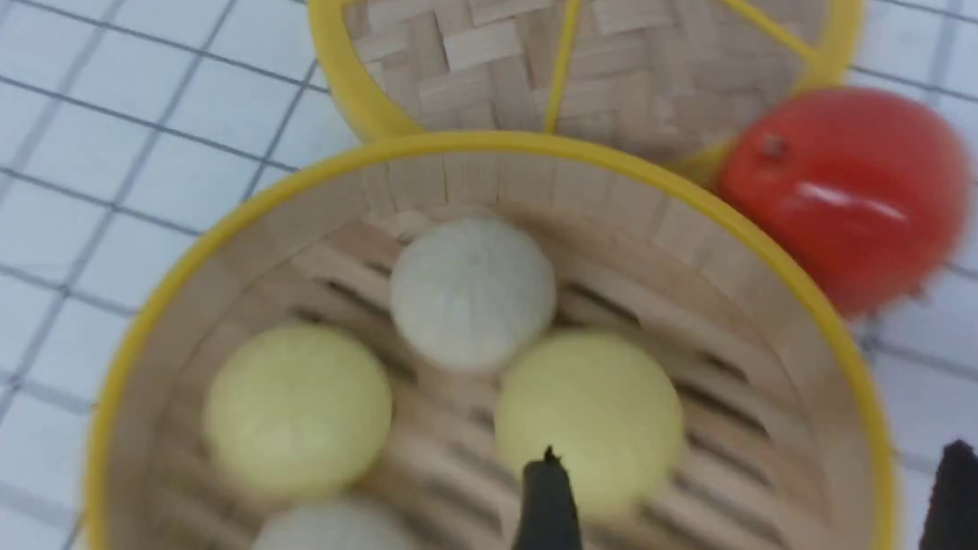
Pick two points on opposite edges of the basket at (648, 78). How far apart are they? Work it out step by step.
True span ≈ 19.2 cm
Opposite edges: (329, 84), (831, 84)
Apparent span = 831 − 329 = 502 px
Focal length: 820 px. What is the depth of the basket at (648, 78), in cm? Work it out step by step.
Distance from the camera = focal length × true span / apparent span = 820 × 19.2 / 502 = 31.4 cm
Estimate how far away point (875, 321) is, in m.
0.306
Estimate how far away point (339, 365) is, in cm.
25.3
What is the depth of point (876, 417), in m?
0.220
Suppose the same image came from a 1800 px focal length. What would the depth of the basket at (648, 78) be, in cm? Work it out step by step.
Distance from the camera = focal length × true span / apparent span = 1800 × 19.2 / 502 = 68.8 cm
